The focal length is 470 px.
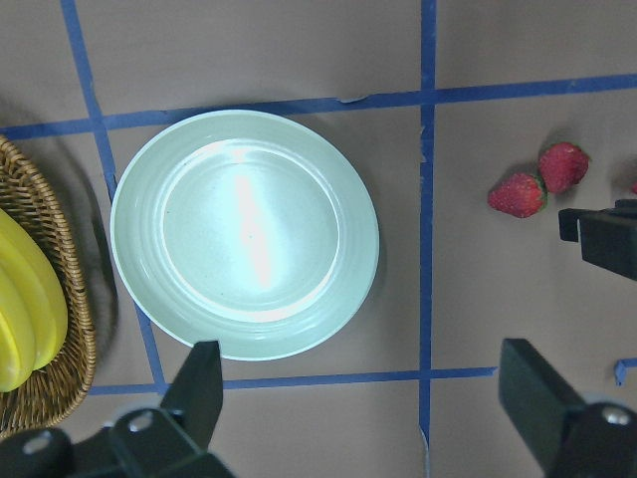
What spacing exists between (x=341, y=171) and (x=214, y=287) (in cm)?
14.0

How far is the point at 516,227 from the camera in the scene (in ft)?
1.183

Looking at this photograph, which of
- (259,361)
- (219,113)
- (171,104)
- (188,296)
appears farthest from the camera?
(259,361)

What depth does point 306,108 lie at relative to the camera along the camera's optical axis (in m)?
0.329

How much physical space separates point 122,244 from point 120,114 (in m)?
0.095

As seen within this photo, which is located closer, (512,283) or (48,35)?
(48,35)

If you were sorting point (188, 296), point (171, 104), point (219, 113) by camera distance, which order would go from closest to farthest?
point (219, 113), point (171, 104), point (188, 296)

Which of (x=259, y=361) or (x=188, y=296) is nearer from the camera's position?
(x=188, y=296)

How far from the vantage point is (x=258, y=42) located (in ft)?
1.029

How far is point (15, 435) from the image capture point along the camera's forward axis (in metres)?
0.093

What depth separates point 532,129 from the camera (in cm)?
33.3

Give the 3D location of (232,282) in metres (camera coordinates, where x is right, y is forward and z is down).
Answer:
(-0.075, 0.372, 0.036)

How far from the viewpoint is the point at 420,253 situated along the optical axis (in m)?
0.369

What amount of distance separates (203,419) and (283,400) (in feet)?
1.041

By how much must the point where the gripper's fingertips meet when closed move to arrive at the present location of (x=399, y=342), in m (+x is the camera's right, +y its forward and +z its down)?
(0.052, 0.240, 0.051)

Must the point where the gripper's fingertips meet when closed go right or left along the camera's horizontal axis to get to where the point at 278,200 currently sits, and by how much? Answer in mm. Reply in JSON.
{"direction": "left", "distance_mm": 47}

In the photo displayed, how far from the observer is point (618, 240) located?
23.1cm

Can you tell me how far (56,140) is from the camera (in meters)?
0.340

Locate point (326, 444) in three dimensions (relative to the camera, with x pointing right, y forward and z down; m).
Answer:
(0.001, 0.443, 0.197)

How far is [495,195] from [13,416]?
444mm

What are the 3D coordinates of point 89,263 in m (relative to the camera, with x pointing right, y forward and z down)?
(-0.192, 0.376, 0.021)

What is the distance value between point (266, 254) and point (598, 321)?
11.10 inches

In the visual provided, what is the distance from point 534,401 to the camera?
12.0cm

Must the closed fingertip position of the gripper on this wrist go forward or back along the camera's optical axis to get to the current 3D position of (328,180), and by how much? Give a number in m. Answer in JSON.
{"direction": "forward", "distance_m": 0.175}

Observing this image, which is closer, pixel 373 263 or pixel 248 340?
pixel 373 263

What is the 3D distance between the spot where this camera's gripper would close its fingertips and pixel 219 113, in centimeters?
20.7

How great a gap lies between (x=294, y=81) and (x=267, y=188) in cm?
7.8
